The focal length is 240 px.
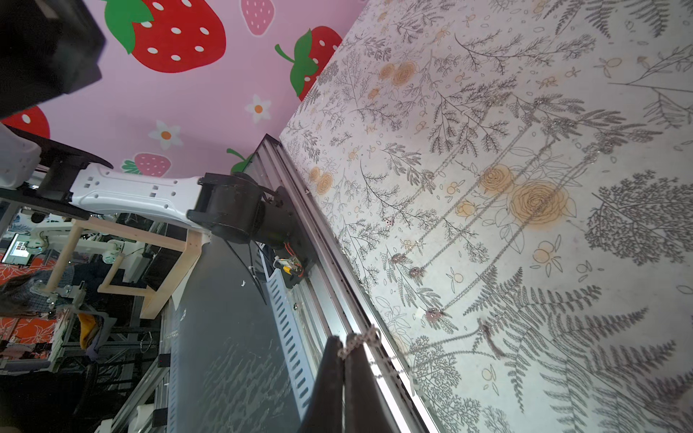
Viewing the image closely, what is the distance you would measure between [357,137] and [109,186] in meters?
0.35

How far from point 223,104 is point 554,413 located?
686 millimetres

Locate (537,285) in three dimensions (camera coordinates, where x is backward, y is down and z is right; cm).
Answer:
(-19.5, 5.6, 15.7)

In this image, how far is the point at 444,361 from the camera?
0.22 m

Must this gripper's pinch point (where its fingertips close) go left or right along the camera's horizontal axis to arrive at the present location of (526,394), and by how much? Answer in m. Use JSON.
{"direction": "right", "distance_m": 0.136}

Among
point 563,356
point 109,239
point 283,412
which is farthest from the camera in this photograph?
point 109,239

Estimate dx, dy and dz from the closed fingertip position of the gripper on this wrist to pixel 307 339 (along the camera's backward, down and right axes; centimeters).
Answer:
(-23.4, 11.1, -4.8)

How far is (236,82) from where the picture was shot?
554mm

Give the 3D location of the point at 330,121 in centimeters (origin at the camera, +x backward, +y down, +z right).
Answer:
(-47.0, -16.2, -2.2)

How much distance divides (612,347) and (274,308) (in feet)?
1.24

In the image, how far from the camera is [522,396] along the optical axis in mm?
181

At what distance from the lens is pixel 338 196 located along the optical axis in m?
0.39

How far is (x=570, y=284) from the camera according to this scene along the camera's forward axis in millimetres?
183

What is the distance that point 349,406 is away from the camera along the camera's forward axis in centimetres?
6.5

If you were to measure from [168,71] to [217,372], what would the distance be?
21.89 inches

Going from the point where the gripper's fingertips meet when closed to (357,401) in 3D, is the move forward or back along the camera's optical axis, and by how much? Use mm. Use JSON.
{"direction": "back", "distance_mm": 31}

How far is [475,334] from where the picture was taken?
212mm

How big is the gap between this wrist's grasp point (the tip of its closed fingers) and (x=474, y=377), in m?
0.17

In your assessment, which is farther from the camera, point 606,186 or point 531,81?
point 531,81

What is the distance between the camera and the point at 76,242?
53.9 cm

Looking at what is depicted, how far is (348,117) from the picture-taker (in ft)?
1.44

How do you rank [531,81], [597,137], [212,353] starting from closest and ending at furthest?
1. [597,137]
2. [531,81]
3. [212,353]

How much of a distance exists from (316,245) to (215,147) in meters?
0.41

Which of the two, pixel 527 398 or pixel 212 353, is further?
pixel 212 353

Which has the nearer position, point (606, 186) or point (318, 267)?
point (606, 186)

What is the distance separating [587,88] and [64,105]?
784 mm

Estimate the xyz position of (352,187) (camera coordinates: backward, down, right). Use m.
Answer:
(-0.373, -0.035, 0.016)
